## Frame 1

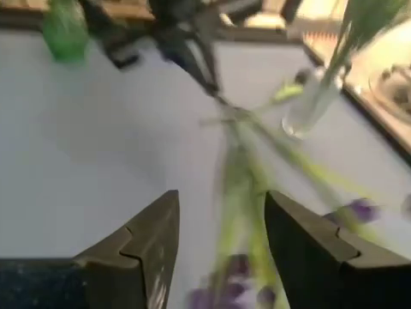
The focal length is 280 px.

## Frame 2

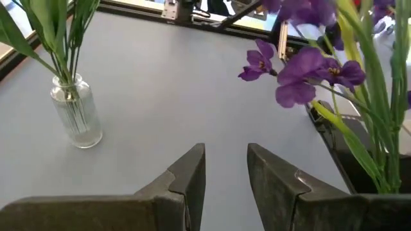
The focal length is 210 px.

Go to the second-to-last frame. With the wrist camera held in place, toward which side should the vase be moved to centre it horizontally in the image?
left

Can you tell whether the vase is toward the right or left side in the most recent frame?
left

